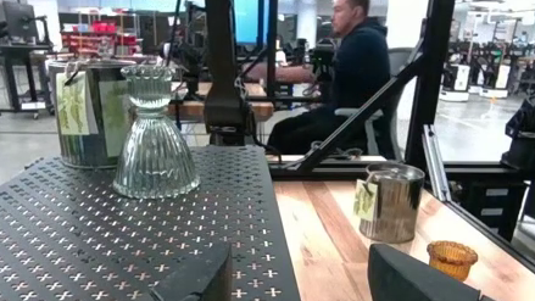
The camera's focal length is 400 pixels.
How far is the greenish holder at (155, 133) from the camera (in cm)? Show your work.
Real size ≈ 9.9 cm
Edge pixels: (155, 65), (155, 198)
Size in pixels = 198 - 65 = 133 px
Depth = focal length · real size / size in pixels = 400 · 9.9 / 133 = 29.8 cm
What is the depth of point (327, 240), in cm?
52.9
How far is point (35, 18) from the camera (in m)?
3.804
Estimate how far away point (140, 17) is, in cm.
345.9
